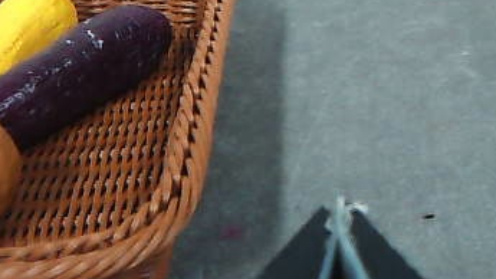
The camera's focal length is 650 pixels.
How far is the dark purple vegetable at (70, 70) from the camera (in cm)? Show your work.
True size ≈ 3.8 cm
Endpoints: (54, 43), (92, 108)
Size in pixels = √((92 - 54)² + (108 - 43)²) = 75 px
Distance from the camera = focal length · true size / size in pixels = 650 · 3.8 / 75 = 32.9 cm
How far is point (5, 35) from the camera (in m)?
0.362
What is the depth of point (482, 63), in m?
0.391
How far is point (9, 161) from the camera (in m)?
0.273
